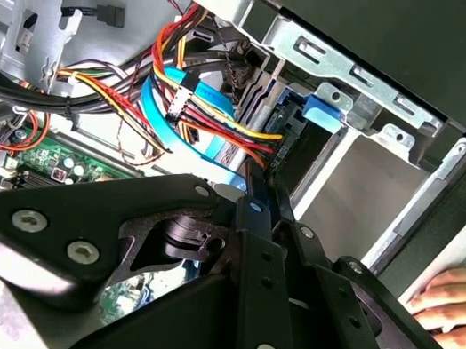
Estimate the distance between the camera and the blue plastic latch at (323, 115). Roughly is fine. 15 cm
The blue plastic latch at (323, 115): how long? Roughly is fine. 2 cm
